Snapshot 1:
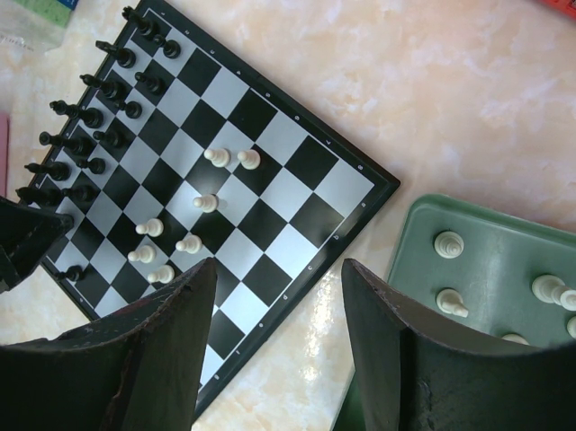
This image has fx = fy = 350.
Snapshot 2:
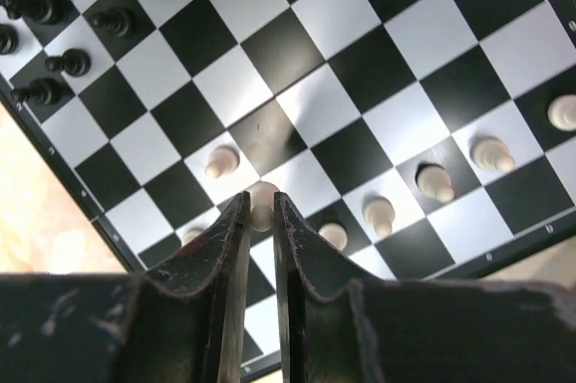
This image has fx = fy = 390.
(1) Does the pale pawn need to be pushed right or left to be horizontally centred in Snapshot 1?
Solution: right
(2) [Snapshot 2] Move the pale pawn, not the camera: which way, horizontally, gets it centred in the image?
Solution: left
